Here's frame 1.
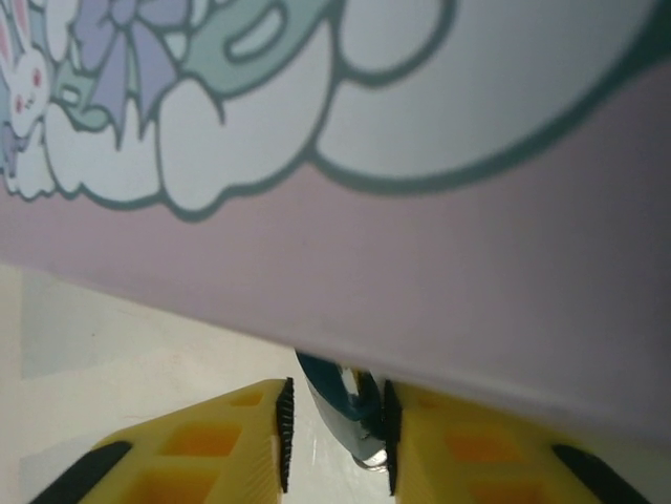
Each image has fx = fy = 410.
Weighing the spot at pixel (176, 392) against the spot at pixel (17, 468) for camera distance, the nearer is the spot at pixel (176, 392).
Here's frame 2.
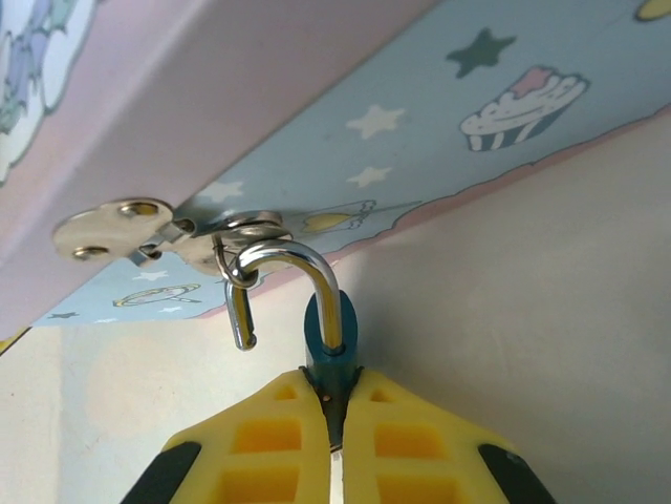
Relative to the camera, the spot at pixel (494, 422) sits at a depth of 8 centimetres.
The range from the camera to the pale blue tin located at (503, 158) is 7 centimetres.
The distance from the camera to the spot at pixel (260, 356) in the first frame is 13 centimetres.
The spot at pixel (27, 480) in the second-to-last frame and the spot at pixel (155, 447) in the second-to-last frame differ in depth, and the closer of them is the spot at pixel (155, 447) in the second-to-last frame.
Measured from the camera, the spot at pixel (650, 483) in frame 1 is 8 centimetres away.
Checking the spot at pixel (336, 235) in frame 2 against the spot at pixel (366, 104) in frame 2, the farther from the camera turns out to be the spot at pixel (336, 235) in frame 2.
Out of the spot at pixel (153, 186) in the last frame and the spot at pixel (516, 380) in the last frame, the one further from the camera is the spot at pixel (516, 380) in the last frame.
